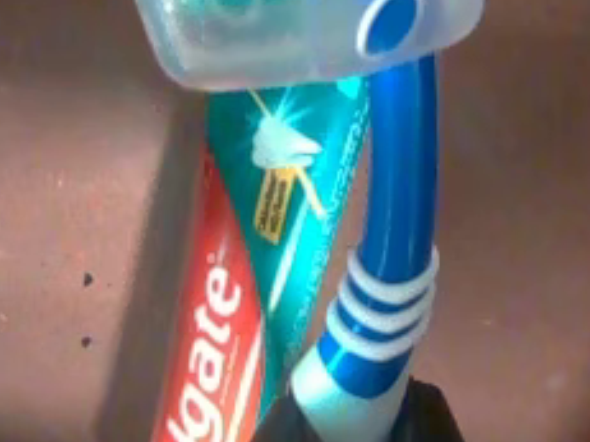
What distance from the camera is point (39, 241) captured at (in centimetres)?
15.7

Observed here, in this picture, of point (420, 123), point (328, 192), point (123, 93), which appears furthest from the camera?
point (123, 93)

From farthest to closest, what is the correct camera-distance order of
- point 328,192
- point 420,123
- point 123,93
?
point 123,93 > point 328,192 > point 420,123

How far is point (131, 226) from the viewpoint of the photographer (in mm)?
153

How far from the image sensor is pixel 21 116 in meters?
0.150

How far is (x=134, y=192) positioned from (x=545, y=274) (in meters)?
0.074

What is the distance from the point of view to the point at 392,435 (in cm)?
8.8

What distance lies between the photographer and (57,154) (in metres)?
0.151

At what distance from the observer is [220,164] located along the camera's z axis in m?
0.128

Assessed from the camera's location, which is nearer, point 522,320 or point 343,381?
point 343,381

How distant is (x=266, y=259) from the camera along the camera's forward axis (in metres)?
0.127

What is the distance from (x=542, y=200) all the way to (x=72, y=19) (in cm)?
8.6

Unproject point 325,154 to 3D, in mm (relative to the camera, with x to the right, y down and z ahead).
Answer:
(5, -10, 122)

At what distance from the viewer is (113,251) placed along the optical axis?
15.5 centimetres

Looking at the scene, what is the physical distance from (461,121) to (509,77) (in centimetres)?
1.1

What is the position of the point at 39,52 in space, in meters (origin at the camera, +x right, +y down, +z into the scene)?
(-0.045, -0.030, 0.146)

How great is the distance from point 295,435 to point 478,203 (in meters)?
0.069

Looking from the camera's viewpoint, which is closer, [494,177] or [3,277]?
[494,177]

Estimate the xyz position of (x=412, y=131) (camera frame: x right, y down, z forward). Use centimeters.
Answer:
(1.1, -0.9, 7.9)

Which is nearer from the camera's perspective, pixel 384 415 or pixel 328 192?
pixel 384 415

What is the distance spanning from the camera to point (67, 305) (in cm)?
16.0
